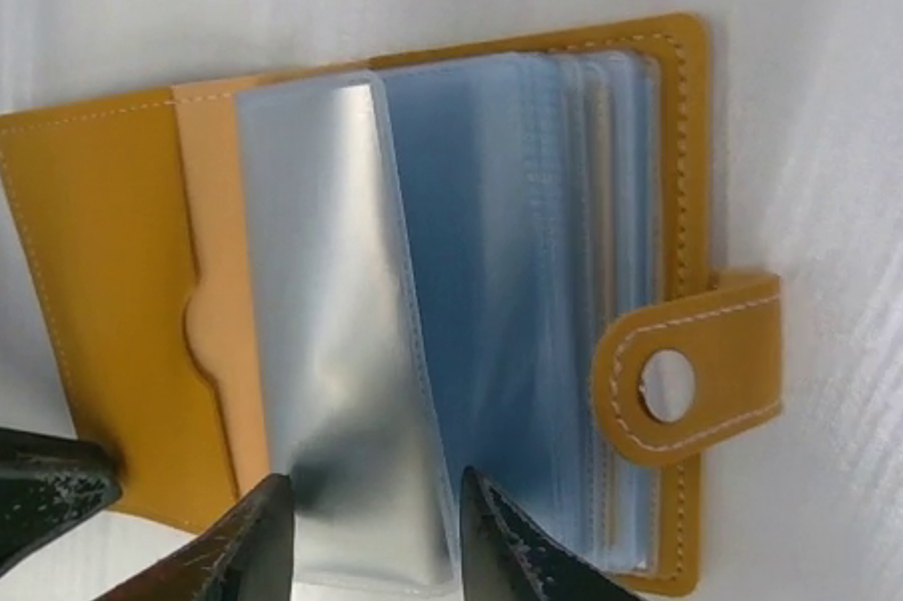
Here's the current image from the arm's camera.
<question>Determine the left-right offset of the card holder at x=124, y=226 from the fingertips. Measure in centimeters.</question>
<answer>5.8 to the left</answer>
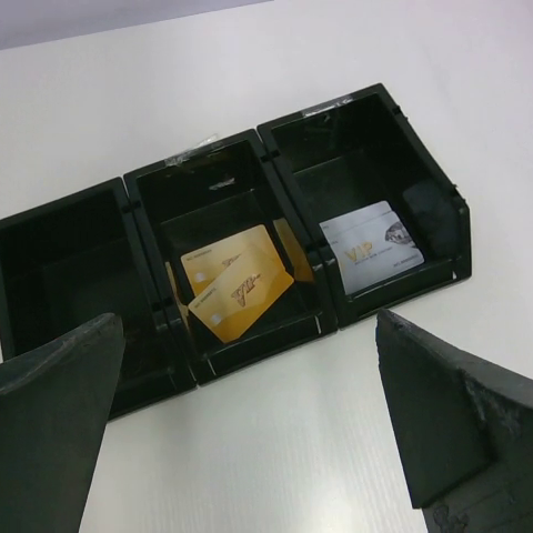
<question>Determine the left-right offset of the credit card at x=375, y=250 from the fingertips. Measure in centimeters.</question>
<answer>11.7 to the right</answer>
